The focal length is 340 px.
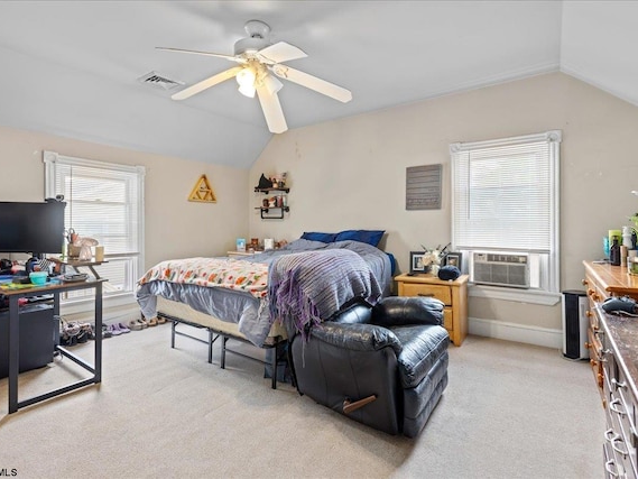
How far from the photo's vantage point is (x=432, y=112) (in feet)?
13.5

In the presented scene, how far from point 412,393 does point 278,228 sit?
4.04 meters

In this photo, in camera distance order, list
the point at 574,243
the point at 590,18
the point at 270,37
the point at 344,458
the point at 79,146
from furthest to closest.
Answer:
the point at 79,146, the point at 574,243, the point at 270,37, the point at 590,18, the point at 344,458

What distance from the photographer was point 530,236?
355 cm

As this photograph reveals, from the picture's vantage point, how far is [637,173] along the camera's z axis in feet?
10.0

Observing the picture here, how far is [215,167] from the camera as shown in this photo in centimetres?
546

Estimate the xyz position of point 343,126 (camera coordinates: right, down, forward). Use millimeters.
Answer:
(353, -1604, 4854)

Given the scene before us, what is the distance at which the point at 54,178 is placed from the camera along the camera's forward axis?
12.5 ft

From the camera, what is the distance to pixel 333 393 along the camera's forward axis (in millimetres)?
2188

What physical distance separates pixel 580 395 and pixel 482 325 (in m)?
1.37

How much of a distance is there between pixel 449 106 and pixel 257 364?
139 inches

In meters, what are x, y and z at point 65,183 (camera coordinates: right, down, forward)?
(-2.86, -0.63, 3.92)

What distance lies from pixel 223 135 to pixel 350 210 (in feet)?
7.17

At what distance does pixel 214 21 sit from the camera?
261 centimetres

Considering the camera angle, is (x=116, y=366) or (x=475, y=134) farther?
(x=475, y=134)

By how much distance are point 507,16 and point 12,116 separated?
179 inches

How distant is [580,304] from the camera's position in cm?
302

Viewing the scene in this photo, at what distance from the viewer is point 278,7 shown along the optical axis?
8.02 feet

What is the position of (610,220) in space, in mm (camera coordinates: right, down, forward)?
(2734, -179, 3175)

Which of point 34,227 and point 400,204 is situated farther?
point 400,204

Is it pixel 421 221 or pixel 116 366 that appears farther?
pixel 421 221

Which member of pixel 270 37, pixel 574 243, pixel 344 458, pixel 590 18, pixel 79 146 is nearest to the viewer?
pixel 344 458

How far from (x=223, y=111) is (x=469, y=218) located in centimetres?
344
